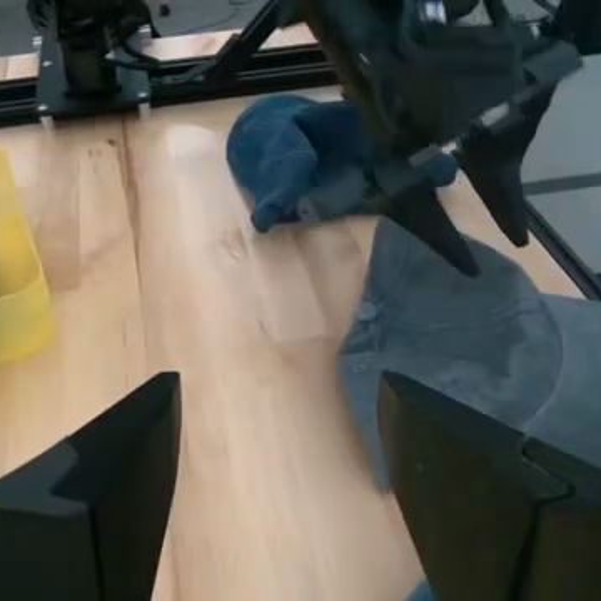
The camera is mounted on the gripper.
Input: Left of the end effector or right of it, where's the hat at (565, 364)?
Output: Going by the photo, right.
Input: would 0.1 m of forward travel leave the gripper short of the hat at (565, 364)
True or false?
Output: true
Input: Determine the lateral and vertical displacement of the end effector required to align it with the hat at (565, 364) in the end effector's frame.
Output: Shift 0.187 m to the right and 0.086 m down.
